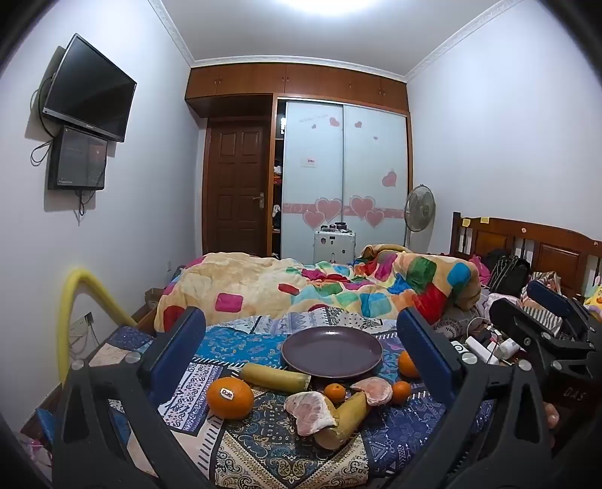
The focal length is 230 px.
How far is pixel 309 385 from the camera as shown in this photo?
12.20 inches

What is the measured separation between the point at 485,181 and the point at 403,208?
1.149 metres

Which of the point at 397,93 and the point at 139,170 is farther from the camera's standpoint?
the point at 397,93

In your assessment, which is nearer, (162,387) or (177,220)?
(162,387)

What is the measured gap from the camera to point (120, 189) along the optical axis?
46.69 inches

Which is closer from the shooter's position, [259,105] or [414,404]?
[414,404]

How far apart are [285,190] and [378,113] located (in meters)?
1.379

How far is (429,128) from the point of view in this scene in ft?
6.155

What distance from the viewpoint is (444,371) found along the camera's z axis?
6.7cm

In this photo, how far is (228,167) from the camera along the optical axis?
273.1 cm

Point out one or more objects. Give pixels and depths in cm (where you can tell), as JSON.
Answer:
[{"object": "empty purple plate", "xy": [331, 352], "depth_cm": 42.5}, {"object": "sticker", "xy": [230, 398], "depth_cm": 23.6}, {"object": "yellow foam tube", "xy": [65, 313]}, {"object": "colourful blanket", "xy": [320, 286]}]

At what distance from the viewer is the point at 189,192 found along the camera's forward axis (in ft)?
8.312

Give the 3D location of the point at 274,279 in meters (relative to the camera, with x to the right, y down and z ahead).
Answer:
(-0.112, 0.153, 0.954)

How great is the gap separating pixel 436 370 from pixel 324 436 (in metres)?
0.200

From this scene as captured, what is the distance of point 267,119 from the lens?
2.655m

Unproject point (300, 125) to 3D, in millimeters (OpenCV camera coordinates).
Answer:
(-10, -1222, 2195)

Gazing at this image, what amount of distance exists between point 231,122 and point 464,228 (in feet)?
9.484

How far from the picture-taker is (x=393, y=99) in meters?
2.170
